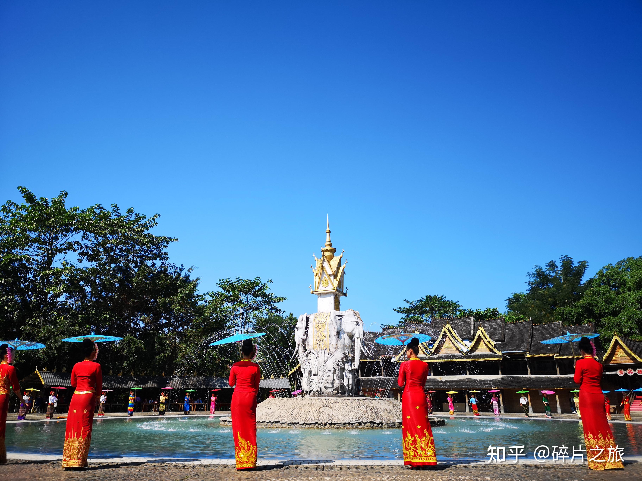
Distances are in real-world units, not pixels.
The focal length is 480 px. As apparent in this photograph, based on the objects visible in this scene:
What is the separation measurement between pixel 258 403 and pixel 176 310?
1710 centimetres

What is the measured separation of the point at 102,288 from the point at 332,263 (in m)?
22.4

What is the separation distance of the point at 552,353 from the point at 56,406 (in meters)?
31.5

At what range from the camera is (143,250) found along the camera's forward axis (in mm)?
39625

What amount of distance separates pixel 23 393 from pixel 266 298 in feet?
70.9

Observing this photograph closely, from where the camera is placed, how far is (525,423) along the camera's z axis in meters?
20.7

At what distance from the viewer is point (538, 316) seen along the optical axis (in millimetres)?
57938

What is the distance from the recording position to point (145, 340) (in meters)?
36.6

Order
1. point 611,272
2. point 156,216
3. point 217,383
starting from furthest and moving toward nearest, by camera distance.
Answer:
point 611,272 → point 156,216 → point 217,383

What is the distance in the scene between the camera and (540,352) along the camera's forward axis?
3416 cm

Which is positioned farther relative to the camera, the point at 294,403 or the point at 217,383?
the point at 217,383

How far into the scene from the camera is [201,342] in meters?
38.1

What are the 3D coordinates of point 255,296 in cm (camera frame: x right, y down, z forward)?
(-622, 537, 4566)

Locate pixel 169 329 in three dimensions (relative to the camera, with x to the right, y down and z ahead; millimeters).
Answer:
(-12736, 7444, 40125)

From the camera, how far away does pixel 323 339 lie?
20.1 m

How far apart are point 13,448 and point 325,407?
349 inches

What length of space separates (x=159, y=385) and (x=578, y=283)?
176 ft

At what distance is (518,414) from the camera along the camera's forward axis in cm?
2945

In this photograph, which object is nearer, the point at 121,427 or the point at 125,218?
the point at 121,427

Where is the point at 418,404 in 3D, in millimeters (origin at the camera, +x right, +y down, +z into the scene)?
(1506, 2523, 7344)

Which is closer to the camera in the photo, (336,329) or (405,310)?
(336,329)

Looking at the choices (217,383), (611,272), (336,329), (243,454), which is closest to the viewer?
(243,454)

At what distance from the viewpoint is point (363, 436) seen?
12.8 meters
